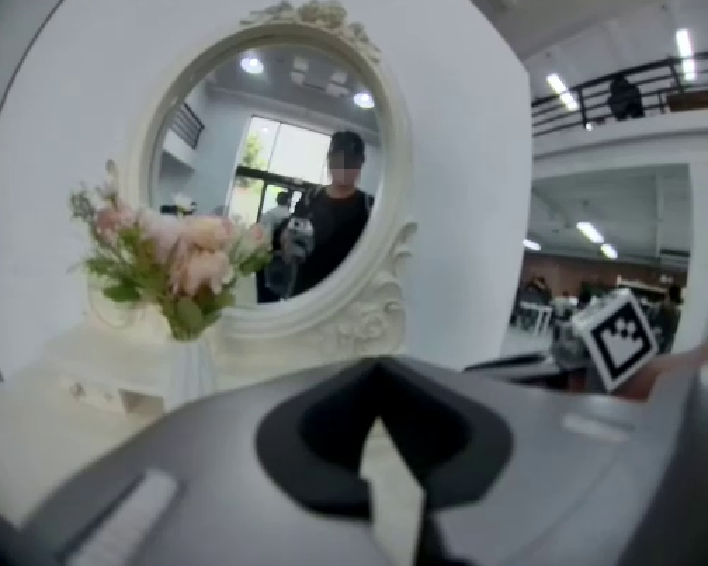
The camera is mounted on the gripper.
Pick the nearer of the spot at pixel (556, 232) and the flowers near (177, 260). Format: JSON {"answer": "flowers near (177, 260)"}
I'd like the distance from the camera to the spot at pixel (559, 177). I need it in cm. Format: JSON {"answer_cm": 163.1}
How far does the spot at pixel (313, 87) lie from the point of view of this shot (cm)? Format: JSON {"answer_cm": 33.5}
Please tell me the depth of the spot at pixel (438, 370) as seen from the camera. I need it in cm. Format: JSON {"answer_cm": 9.2}
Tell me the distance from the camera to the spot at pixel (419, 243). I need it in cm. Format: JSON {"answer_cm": 47.3}
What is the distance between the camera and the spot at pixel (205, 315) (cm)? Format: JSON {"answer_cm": 19.7}
